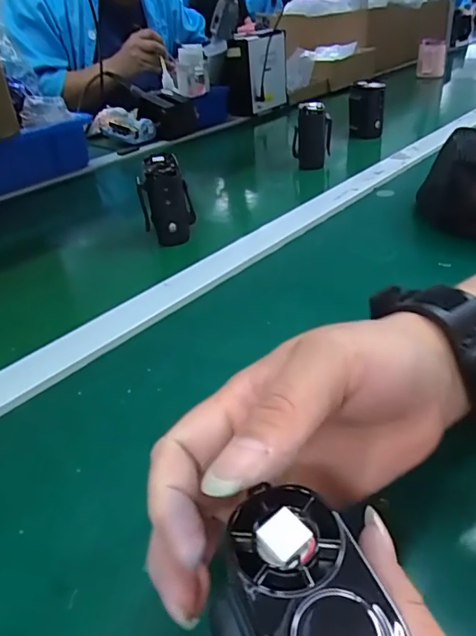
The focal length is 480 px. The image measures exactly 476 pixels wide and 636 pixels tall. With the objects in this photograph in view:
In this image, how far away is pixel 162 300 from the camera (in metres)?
0.43

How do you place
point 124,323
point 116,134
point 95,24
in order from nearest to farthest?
point 124,323
point 116,134
point 95,24

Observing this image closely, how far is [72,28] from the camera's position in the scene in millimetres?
1216

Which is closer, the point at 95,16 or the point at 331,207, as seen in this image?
the point at 331,207

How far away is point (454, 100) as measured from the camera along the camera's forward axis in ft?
4.25

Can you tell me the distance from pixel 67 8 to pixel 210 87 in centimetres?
52.0

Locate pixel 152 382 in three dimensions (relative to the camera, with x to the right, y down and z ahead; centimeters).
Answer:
(-6.0, 4.5, 33.7)

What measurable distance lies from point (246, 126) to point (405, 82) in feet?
1.93

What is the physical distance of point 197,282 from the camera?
44.9cm

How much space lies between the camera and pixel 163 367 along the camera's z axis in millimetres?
352

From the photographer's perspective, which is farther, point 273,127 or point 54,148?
point 273,127

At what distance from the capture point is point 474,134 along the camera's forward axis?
511 mm

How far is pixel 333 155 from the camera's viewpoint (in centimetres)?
102.5

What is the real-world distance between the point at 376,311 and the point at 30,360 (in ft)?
0.90

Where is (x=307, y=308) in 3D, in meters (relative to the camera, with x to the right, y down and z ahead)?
(0.057, -0.008, 0.394)

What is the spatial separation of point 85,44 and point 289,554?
140.7 cm

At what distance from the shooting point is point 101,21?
4.230ft

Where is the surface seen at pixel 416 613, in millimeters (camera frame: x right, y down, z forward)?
(59, 98, 159)

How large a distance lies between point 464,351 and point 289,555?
0.11 meters

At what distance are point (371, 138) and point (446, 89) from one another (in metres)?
0.59

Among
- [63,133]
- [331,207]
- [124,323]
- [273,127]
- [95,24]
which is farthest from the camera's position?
[95,24]

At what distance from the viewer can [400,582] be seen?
0.540ft

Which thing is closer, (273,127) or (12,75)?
(12,75)
